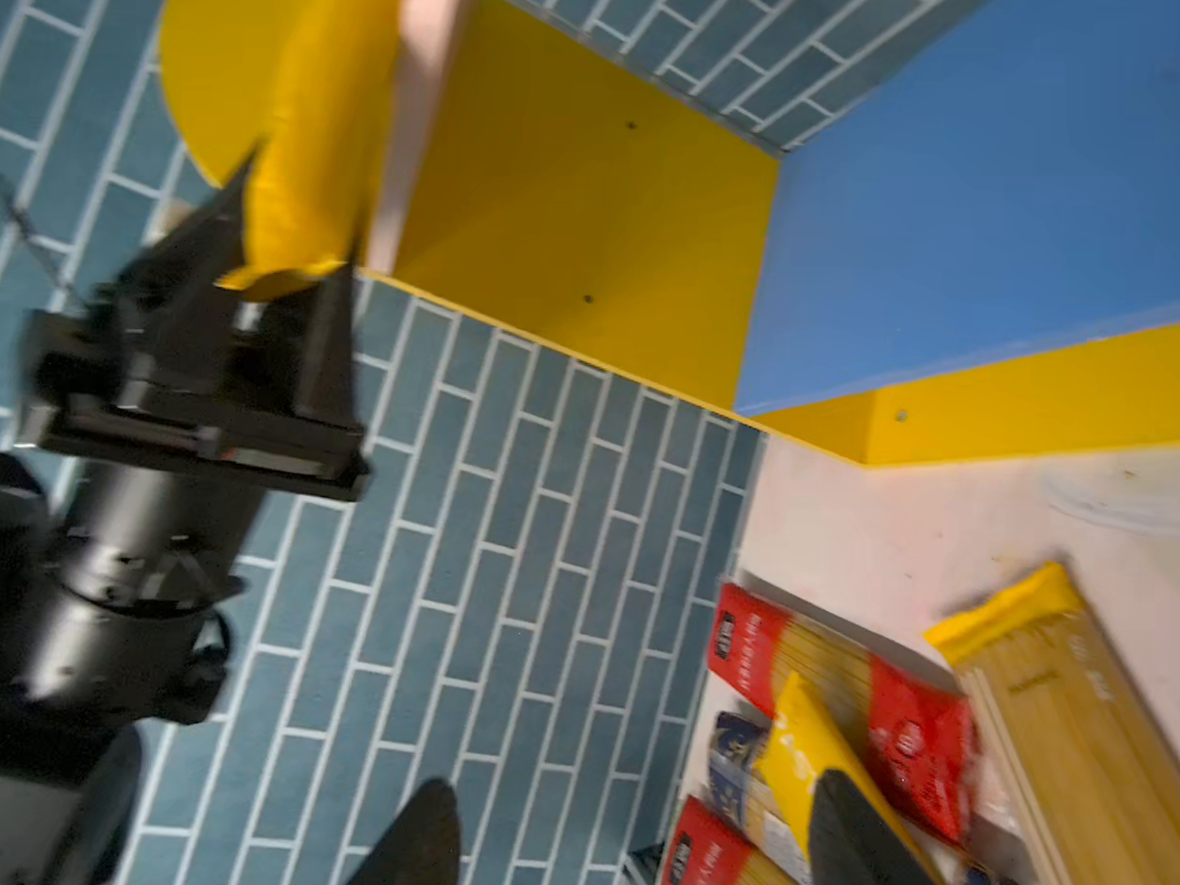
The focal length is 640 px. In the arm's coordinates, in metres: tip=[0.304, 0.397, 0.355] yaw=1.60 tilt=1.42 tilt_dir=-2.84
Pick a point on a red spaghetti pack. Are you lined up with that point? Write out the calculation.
Red spaghetti pack: at (908, 726)
Where the gripper would land, going straight down: (616, 807)
Error right in the image: about -0.183 m, after correcting for the viewing angle (in raw pixels, the point is right of the landing spot)
Error up in the image: about 0.138 m
Image right, in the arm's axes = (cos(yaw), sin(yaw)) = (cos(1.60), sin(1.60)) = (-0.029, 1.000)
Image up, in the arm's axes = (-sin(yaw), cos(yaw)) = (-1.000, -0.029)
Move = error right * image right + error up * image up = -0.183 * (-0.029, 1.000) + 0.138 * (-1.000, -0.029) = (-0.133, -0.187) m
New position = tip + move = (0.304, 0.397) + (-0.133, -0.187) = (0.171, 0.210) m
Distance to move = sqrt((-0.133)^2 + (-0.187)^2) = 0.229 m
Lined up (within 0.02 m)? 0.229 >= 0.02, so no
